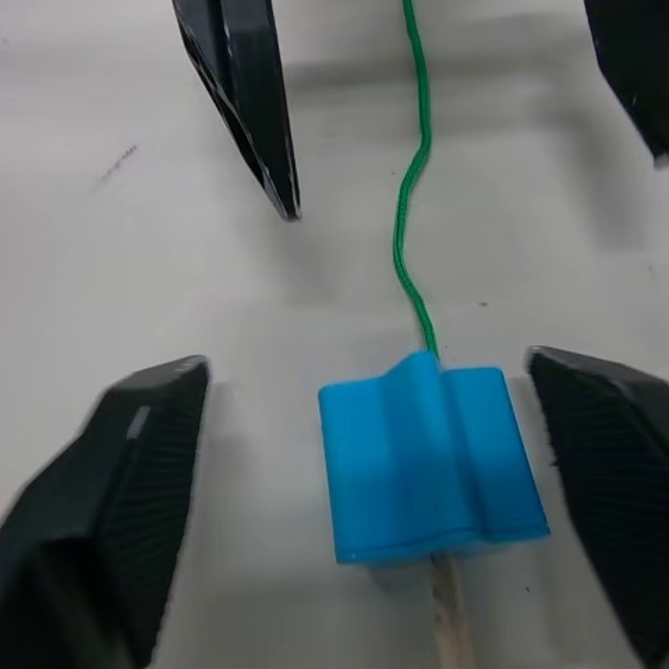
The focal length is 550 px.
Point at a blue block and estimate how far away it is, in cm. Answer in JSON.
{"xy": [424, 452], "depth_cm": 8.6}
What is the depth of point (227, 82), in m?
0.10
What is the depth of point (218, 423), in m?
0.11
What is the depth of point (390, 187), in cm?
13.4
